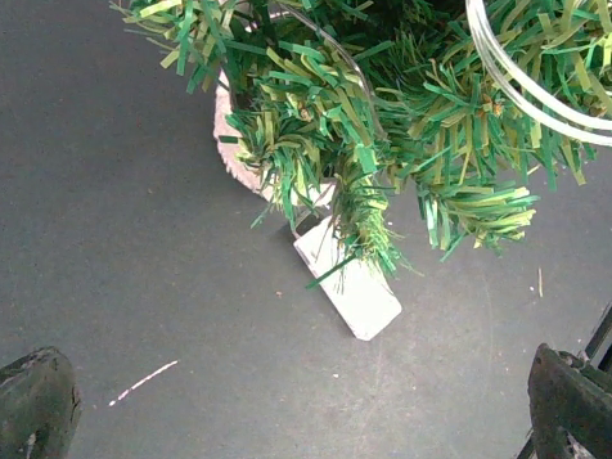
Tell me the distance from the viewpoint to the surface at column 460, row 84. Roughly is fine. 12cm
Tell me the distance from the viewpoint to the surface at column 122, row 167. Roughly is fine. 30cm
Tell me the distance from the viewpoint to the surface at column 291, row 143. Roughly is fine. 14cm
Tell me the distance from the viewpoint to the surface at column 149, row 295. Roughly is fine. 29cm
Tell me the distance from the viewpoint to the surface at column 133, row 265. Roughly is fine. 29cm
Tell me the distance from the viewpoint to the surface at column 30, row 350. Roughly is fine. 27cm
